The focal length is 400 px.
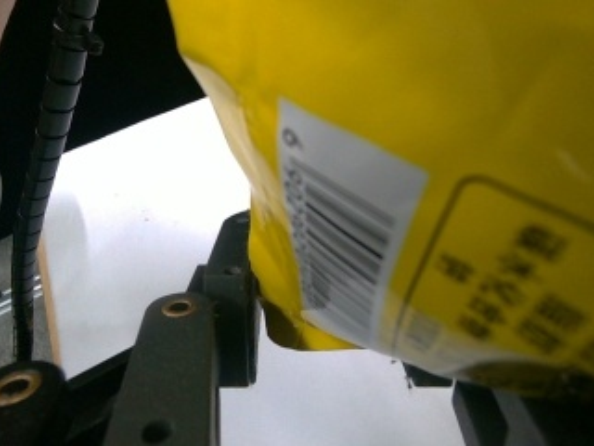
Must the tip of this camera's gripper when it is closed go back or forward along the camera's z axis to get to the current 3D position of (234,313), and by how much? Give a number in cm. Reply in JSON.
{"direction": "back", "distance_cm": 3.3}

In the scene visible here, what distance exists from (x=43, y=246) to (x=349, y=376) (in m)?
0.23

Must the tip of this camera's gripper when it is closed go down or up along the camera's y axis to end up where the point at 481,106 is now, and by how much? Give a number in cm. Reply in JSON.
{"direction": "up", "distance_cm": 1.7}

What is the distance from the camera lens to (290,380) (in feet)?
0.64

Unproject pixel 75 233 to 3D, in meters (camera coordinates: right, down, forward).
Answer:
(-0.158, 0.007, 0.281)

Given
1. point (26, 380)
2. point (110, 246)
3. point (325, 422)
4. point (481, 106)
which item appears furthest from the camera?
point (110, 246)

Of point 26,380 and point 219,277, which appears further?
point 219,277

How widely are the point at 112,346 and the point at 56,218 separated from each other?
12.9 centimetres

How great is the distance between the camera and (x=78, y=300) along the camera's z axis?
0.791 ft

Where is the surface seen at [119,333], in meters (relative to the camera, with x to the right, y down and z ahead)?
(-0.099, 0.062, 0.223)

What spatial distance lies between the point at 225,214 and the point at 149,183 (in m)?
0.08

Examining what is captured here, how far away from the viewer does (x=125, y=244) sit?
26.8 cm

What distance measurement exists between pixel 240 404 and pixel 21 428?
15.2cm

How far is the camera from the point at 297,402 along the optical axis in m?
0.19

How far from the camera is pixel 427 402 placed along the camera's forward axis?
18.0 centimetres

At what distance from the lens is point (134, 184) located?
12.20 inches

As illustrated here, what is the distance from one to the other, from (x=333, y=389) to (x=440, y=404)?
48mm

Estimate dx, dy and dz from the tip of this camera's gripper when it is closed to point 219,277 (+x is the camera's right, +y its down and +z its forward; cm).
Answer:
(-2.2, 0.5, -3.1)

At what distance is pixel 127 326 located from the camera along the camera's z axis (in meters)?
0.23

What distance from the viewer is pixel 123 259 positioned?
0.850ft

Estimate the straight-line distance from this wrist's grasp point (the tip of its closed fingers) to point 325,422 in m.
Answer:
0.11

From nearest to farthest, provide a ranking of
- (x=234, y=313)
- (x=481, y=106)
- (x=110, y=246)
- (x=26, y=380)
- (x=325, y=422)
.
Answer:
(x=481, y=106) < (x=26, y=380) < (x=234, y=313) < (x=325, y=422) < (x=110, y=246)

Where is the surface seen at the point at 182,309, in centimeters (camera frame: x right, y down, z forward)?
(-2.1, 1.6, 7.3)

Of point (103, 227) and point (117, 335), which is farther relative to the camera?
point (103, 227)

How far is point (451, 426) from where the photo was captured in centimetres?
17.2

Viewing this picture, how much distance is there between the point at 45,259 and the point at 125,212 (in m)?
0.06
